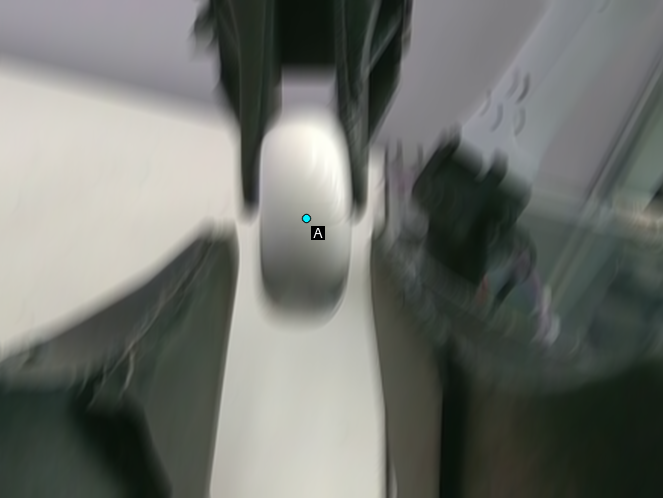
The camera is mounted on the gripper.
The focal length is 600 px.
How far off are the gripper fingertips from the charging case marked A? 2.8 cm
